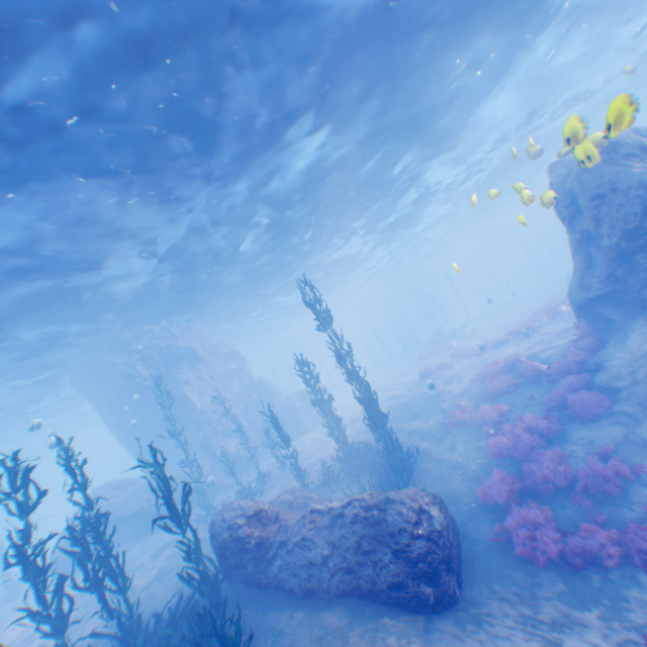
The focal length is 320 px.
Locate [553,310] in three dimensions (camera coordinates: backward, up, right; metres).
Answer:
(-20.72, 0.81, 14.73)

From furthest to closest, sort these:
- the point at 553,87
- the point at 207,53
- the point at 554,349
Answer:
the point at 553,87 > the point at 554,349 > the point at 207,53

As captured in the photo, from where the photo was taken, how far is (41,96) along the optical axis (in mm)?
7664

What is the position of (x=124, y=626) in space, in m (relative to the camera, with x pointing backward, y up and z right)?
(-7.50, -7.02, -4.61)

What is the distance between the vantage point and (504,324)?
28375 millimetres

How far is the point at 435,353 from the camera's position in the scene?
31359 millimetres

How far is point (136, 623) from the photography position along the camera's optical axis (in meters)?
7.68

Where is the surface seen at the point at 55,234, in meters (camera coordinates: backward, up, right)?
(-11.73, 3.25, -9.74)

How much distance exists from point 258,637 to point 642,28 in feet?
107

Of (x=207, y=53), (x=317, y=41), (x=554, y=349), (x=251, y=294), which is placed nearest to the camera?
(x=207, y=53)

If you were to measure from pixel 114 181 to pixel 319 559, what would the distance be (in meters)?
12.8

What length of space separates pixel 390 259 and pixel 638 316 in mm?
35019

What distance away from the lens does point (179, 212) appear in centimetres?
1397

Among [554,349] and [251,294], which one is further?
[251,294]

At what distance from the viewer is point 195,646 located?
5.71 metres

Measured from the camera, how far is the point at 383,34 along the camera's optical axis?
34.9 ft

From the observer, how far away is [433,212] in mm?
33062

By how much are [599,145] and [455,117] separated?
36.9ft

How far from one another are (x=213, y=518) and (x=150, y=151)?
11.4m

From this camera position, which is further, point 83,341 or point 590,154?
point 83,341

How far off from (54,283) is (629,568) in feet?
68.3

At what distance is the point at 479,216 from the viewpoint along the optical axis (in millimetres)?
46781
